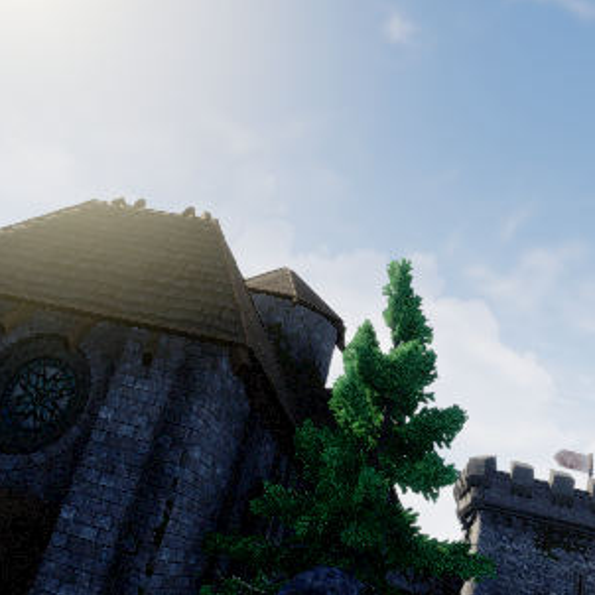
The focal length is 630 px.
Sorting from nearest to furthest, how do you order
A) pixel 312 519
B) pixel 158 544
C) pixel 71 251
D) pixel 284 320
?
1. pixel 158 544
2. pixel 312 519
3. pixel 71 251
4. pixel 284 320

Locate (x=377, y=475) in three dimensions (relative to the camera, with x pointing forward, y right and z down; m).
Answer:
(10.52, 1.27, 2.83)

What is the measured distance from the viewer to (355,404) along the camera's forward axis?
1265cm

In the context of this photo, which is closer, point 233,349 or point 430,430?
point 233,349

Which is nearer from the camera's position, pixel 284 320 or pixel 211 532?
pixel 211 532

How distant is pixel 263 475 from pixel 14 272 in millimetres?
7690

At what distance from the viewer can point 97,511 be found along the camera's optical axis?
31.6ft

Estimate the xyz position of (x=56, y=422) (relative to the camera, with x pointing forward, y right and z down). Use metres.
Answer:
(10.89, -4.08, 2.07)

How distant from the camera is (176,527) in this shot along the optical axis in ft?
33.1

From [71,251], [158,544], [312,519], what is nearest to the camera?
[158,544]

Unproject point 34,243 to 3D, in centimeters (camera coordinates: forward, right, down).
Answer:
(1247, -524, -111)

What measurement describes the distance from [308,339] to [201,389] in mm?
14130

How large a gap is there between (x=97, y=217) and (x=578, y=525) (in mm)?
40603

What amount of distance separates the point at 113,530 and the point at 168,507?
822 mm

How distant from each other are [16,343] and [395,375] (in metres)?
7.17

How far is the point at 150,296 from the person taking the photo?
11.1m

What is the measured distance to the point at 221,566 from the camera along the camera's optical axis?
1251cm

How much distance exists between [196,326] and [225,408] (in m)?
1.88

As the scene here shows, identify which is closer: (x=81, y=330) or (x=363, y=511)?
(x=81, y=330)

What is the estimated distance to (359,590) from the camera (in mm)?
9748

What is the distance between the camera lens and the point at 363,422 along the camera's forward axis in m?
12.9

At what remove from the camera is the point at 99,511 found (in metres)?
9.64

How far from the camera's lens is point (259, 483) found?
15398 millimetres
